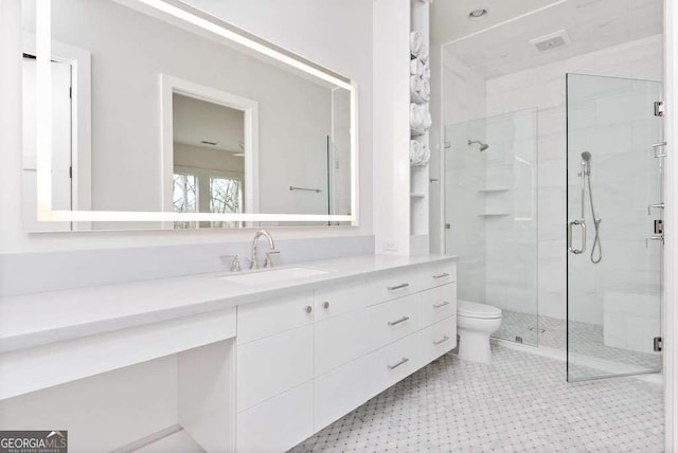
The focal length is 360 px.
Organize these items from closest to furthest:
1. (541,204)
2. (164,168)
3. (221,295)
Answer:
(221,295), (164,168), (541,204)

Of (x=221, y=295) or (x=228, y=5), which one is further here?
(x=228, y=5)

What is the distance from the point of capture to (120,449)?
139cm

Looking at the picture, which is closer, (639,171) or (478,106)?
(639,171)

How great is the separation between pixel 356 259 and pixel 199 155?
1082 millimetres

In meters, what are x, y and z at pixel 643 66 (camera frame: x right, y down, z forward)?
(2.56, -1.35, 2.99)

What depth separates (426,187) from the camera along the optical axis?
2666 mm

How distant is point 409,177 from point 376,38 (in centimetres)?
110

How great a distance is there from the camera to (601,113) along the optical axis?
238cm

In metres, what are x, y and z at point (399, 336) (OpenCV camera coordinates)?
(0.32, 0.58, 1.89)

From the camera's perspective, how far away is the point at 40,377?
0.83 m

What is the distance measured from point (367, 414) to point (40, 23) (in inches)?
84.8

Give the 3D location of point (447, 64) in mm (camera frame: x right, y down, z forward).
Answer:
(1019, -1525, 3334)

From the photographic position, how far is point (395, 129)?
8.36 feet

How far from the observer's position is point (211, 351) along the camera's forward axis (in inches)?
51.1

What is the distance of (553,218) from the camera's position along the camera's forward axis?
3.47m

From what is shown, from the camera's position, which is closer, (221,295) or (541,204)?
(221,295)

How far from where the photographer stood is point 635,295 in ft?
7.84

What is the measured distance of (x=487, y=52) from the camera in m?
3.34

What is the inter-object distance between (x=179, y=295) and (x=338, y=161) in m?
1.48

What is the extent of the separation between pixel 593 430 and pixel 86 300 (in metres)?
2.25

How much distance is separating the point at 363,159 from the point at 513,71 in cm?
222

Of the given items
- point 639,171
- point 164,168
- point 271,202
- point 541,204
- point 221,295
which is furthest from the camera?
point 541,204
